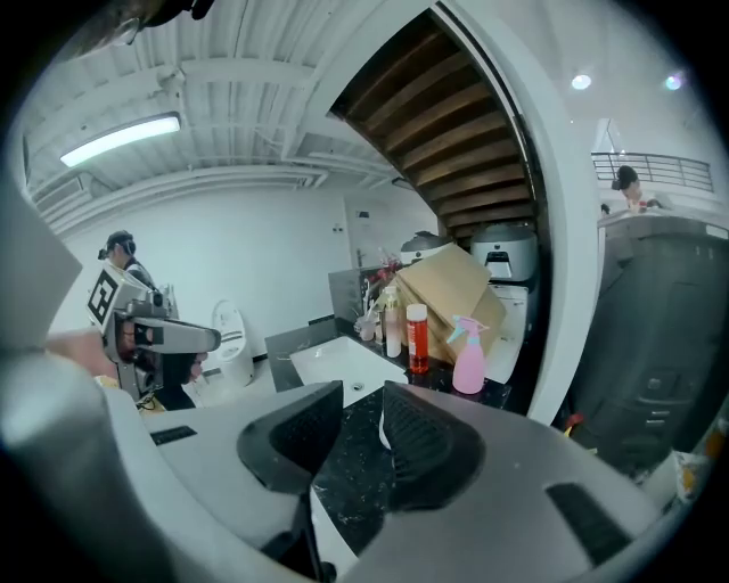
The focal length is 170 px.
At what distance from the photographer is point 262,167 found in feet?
5.361

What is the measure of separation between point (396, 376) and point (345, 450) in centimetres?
32.8

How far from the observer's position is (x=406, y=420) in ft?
0.269

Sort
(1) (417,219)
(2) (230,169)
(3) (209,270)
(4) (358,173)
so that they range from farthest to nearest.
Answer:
(1) (417,219), (4) (358,173), (3) (209,270), (2) (230,169)

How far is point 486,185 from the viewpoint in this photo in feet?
4.882

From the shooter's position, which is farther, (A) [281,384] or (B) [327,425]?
(A) [281,384]

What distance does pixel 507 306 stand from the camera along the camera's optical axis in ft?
2.661

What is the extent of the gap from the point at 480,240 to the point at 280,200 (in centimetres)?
262.8

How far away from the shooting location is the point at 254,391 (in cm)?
162.2

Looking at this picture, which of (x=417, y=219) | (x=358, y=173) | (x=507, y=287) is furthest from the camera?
(x=417, y=219)

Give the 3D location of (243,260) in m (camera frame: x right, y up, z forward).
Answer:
(-1.682, 0.463, 2.007)

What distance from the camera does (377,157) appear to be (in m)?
2.374

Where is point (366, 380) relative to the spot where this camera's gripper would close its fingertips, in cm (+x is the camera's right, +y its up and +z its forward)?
(0.2, -33.0, 60.5)

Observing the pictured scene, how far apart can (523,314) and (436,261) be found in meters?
0.658

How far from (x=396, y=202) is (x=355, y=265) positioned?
187.6cm

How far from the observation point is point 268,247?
220.0cm

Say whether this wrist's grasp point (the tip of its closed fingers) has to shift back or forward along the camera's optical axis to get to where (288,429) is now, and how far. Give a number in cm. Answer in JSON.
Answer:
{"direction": "back", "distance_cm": 5.0}

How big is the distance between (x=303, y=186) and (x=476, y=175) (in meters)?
2.441

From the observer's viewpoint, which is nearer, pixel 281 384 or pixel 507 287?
pixel 281 384

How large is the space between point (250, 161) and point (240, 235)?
1.062m

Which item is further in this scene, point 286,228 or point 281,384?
point 286,228

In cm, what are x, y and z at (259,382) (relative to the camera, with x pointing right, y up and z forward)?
(-133.8, -108.6, 178.2)

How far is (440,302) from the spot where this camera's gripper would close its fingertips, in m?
0.464

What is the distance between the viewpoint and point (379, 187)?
10.927 feet

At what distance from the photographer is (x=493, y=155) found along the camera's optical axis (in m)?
1.131

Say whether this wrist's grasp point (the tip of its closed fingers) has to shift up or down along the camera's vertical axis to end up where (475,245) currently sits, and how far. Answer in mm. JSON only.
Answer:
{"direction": "up", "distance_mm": 467}

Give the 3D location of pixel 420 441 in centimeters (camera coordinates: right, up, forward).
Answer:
(2.7, -7.4, 6.9)
